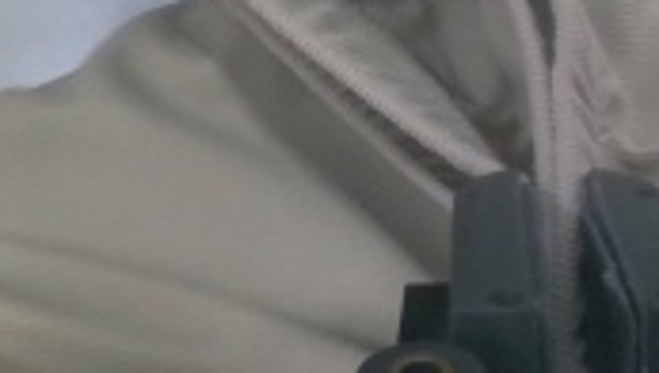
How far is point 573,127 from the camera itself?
108mm

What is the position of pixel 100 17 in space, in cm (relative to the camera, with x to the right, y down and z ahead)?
(-4.8, -3.7, 19.1)

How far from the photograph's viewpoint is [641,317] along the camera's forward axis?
0.228 ft

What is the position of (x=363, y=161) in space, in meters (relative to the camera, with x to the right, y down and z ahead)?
(0.006, -0.004, 0.132)

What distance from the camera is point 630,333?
2.82 inches

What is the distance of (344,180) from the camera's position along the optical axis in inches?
5.33

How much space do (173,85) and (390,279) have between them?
2.54 inches

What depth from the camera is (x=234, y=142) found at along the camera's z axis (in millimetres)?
150

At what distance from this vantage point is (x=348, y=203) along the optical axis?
5.27 inches

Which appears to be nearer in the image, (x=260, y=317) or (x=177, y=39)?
(x=260, y=317)

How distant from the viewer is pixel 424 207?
12.3 cm

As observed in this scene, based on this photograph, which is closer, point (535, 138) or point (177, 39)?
point (535, 138)

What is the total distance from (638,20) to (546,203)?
0.145 feet

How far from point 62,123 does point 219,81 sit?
3.1 cm

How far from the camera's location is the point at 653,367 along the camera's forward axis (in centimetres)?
6.9

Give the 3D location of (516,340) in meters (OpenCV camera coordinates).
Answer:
(0.017, 0.014, 0.072)

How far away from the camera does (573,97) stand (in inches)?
4.38

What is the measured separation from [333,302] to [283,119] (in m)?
0.038

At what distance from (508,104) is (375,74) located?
0.80 inches

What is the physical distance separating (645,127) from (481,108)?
0.083ft
